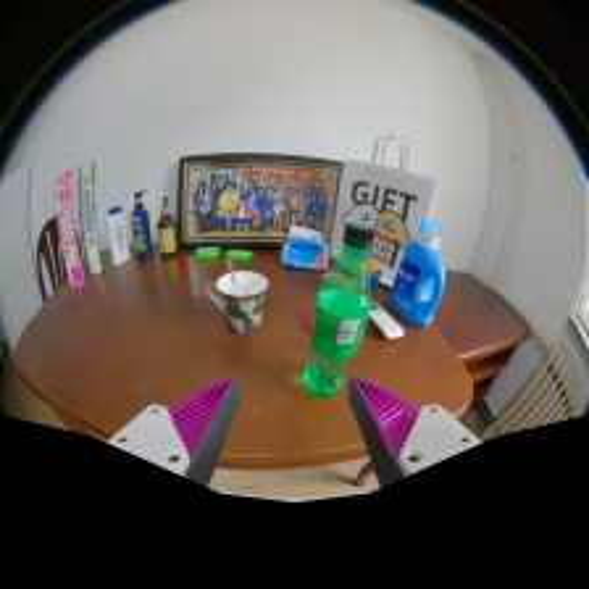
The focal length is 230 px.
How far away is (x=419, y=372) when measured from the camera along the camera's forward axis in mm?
369

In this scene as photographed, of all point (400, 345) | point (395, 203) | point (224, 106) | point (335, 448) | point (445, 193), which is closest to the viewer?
point (335, 448)

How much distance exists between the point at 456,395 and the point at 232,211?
84.4cm

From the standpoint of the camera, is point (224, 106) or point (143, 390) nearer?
point (143, 390)

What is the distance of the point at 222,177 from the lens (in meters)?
0.720

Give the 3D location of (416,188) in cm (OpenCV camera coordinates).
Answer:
(31.8, -27.6, 49.2)

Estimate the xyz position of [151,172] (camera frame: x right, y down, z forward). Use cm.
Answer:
(-57.2, -48.3, 68.1)

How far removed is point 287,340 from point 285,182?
592 millimetres

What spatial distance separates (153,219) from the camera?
78.3cm

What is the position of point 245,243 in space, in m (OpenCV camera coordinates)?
(-0.177, -0.182, 0.806)

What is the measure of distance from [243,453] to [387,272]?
597 mm

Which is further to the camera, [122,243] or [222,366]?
[122,243]

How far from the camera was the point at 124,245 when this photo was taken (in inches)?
25.26

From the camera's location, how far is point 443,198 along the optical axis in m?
0.881

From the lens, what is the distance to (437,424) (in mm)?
77

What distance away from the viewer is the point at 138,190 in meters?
0.703

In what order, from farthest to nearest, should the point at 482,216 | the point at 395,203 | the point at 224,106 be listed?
the point at 482,216
the point at 224,106
the point at 395,203

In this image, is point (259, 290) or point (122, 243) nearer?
point (259, 290)

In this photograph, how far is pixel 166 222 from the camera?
2.174ft

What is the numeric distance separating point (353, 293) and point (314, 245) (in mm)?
482

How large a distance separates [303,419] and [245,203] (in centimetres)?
71.5

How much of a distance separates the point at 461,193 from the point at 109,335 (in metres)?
1.494

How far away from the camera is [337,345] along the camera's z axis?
0.833 feet
